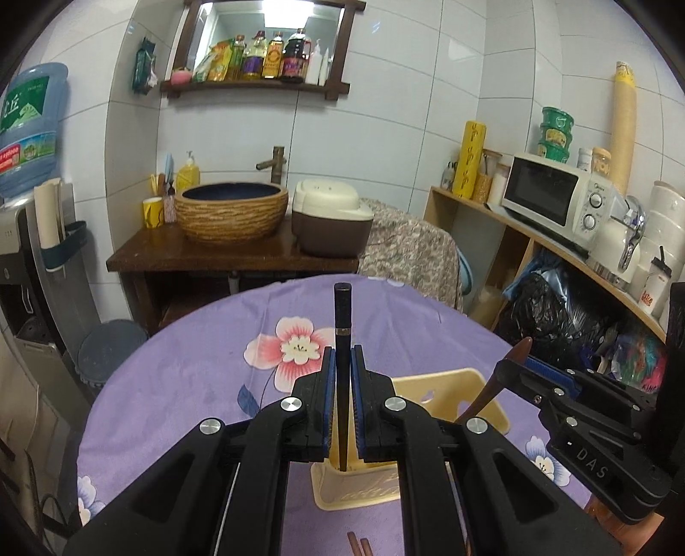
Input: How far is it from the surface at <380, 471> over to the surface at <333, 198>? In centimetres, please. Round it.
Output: 60
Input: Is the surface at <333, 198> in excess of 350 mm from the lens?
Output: Yes
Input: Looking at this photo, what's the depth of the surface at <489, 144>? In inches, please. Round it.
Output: 38
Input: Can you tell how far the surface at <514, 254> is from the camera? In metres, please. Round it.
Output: 0.94
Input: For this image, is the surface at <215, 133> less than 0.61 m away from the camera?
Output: No
